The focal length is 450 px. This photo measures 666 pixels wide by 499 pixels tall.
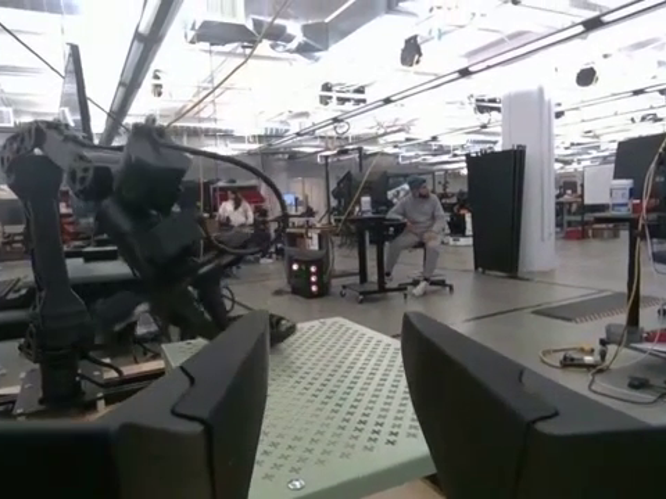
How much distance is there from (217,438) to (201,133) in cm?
558.4

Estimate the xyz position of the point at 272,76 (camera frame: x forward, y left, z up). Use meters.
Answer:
(5.432, 0.739, 2.086)

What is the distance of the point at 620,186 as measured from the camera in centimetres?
316.9

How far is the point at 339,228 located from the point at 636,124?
147.25 inches

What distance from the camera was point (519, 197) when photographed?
5.11 metres

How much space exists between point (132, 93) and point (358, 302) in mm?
3213

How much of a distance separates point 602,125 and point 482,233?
6.575 ft

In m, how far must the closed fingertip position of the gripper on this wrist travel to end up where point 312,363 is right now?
0.33

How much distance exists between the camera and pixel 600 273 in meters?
5.55

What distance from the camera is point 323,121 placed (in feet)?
18.91

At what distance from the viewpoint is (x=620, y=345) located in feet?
11.10

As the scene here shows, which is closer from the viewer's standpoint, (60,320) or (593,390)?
(60,320)

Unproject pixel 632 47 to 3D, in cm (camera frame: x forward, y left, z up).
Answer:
(522.5, -324.1, 220.1)

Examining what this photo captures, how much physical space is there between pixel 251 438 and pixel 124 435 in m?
0.06

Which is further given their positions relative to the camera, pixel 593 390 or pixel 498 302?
pixel 498 302

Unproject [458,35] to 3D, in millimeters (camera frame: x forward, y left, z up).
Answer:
(5294, -1414, 2440)

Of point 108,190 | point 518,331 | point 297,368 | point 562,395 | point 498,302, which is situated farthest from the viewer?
point 498,302

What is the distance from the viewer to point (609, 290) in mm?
4962

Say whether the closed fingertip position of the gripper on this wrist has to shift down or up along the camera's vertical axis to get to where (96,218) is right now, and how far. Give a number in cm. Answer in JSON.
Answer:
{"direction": "up", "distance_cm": 5.4}

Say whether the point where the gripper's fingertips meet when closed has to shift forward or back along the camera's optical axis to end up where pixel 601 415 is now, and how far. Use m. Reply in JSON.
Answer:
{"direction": "back", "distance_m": 0.046}

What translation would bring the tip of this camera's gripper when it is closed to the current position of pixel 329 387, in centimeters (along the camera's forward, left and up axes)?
(25.5, 0.4, -9.1)

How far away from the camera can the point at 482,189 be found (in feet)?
17.64

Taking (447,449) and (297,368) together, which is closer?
(447,449)

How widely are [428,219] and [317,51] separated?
2238 millimetres

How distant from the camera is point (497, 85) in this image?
585.5cm

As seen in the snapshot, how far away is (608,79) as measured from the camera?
546.5cm

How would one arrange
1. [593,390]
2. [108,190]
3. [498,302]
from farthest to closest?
[498,302] → [593,390] → [108,190]
